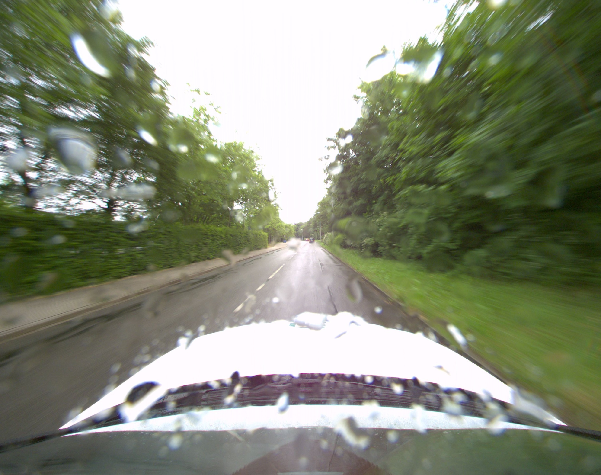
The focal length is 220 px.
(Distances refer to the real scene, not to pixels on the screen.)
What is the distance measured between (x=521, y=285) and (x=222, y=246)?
58.6 feet

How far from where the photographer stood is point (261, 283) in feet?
25.0

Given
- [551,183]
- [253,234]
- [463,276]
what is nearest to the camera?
[551,183]

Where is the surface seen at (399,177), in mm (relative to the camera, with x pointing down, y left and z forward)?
(-2358, -3865, 9171)

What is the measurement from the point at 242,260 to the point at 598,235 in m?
16.1

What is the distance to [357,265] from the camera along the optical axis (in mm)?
10200

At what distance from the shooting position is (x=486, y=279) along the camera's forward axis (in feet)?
18.0

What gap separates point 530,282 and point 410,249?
3.63 metres

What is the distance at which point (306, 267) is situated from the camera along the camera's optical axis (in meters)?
11.7

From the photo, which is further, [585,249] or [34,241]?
[34,241]

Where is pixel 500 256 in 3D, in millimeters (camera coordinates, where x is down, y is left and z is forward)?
(462, -4520, 5203)

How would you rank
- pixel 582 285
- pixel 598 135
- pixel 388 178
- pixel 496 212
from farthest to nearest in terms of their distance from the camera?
pixel 388 178
pixel 496 212
pixel 582 285
pixel 598 135

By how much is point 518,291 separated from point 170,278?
1041 centimetres

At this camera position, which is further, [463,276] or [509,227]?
[509,227]

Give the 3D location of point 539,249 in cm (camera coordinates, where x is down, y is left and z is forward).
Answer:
(24, -432, 414)

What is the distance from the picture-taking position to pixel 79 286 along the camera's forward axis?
281 inches

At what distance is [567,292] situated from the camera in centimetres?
390

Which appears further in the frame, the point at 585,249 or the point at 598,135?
the point at 585,249

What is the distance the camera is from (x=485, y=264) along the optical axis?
583 centimetres

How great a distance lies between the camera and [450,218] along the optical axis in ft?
20.9

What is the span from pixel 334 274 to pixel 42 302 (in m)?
8.74

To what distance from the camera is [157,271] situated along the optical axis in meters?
10.6

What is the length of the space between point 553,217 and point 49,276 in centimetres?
1287
